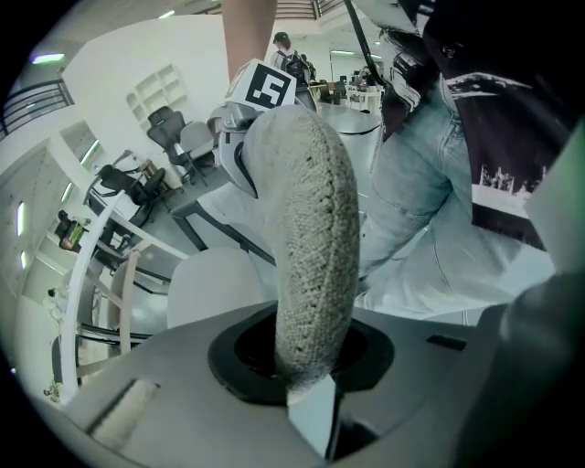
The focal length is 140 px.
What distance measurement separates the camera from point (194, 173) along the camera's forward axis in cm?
189.5

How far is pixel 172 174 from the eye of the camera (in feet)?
5.549

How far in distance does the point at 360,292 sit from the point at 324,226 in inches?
29.73

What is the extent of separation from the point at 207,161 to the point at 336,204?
2.668m

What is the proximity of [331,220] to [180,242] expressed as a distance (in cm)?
160.8

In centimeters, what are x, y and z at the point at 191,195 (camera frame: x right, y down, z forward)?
(-146.0, -53.4, 166.1)

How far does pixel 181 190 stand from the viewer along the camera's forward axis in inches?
71.59

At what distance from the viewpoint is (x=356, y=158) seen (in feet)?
4.630

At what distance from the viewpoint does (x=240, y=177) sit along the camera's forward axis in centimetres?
20.6

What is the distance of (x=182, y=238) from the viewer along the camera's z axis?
47.69 inches

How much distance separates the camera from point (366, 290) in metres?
0.697

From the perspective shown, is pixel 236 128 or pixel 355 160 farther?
pixel 355 160

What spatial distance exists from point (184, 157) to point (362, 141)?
2.528m

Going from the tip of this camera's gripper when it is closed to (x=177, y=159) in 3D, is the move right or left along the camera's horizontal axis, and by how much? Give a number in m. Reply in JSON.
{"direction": "left", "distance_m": 1.647}

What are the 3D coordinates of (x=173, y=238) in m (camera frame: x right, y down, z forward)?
(-1.343, 0.059, 1.243)

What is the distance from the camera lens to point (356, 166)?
51.98 inches

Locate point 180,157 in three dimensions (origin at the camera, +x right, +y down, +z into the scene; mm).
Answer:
(-1584, -1046, 1457)

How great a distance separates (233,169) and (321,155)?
0.482 ft

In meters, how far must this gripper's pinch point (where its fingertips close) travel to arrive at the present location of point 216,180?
2.121

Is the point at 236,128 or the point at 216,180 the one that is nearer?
the point at 236,128

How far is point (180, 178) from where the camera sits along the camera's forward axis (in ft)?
6.094

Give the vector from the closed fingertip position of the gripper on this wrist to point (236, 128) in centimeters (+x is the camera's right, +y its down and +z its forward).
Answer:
(-9.0, -20.1, 4.9)

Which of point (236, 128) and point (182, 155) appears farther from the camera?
point (182, 155)

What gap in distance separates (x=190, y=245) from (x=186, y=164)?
1362 millimetres
